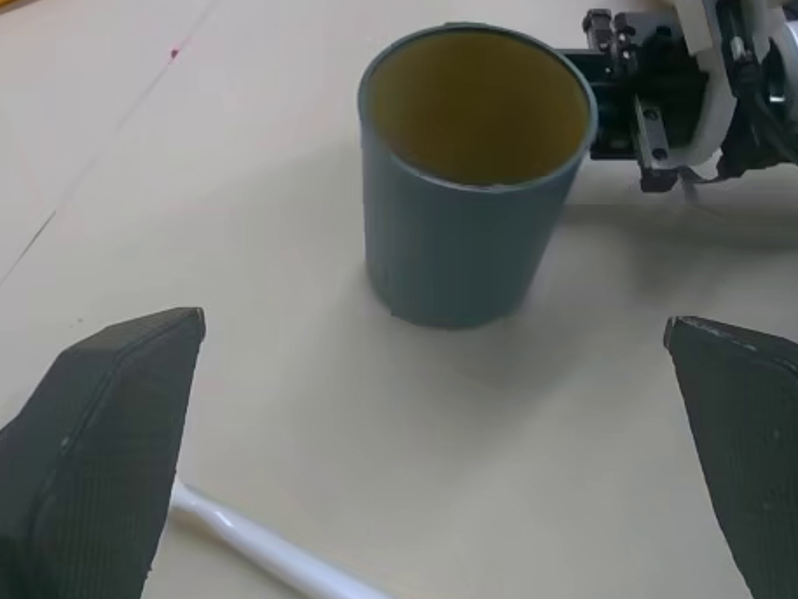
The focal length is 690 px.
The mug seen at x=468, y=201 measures 79 mm across.
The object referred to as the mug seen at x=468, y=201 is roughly 121 mm long.
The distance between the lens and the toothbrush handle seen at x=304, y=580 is 223 mm.
